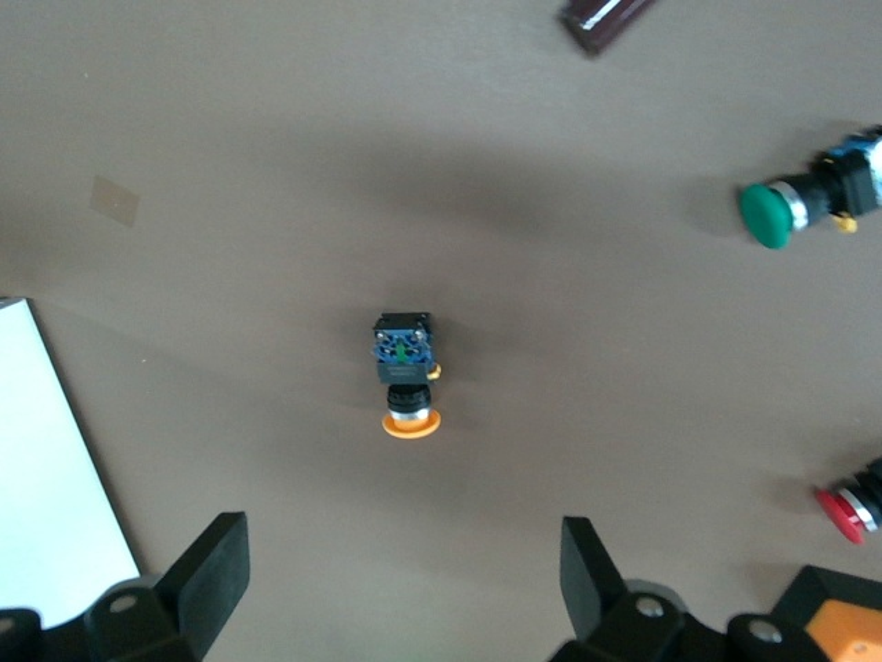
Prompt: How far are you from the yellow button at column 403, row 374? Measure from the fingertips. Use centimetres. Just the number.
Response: 17.9

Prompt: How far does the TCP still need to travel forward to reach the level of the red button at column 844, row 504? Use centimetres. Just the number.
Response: 18.6

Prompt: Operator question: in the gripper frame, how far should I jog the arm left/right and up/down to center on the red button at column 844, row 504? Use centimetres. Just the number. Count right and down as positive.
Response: +28.5, +7.9

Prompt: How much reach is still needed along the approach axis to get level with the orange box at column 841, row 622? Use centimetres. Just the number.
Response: 18.2

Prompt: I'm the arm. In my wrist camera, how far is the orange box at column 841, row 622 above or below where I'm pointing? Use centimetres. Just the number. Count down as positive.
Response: +16.3

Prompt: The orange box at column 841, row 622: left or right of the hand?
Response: right

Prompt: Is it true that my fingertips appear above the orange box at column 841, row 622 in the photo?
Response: yes

